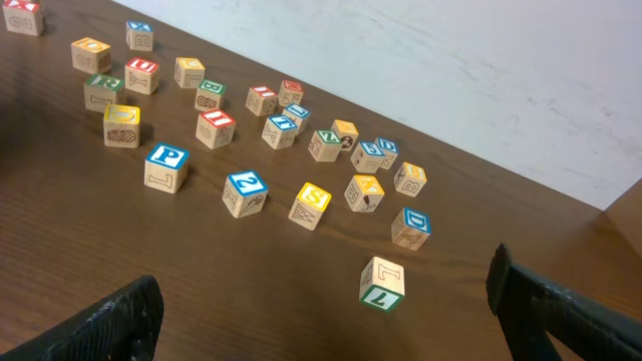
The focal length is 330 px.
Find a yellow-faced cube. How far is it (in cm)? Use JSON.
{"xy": [313, 199], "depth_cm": 31.9}
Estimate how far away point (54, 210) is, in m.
0.251
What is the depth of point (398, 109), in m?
0.601
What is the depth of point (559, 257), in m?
0.459
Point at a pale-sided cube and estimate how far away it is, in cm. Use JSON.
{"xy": [246, 187], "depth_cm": 29.9}
